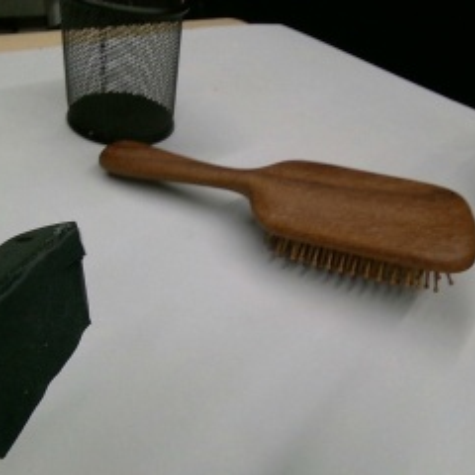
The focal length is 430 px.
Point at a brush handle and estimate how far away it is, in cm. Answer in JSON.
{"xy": [131, 159], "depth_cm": 27.8}
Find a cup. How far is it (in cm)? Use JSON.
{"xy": [123, 34], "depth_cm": 27.2}
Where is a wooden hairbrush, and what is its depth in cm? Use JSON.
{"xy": [382, 228], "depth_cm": 24.0}
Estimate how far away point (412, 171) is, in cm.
39.4
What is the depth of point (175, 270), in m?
0.24
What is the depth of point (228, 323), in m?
0.22
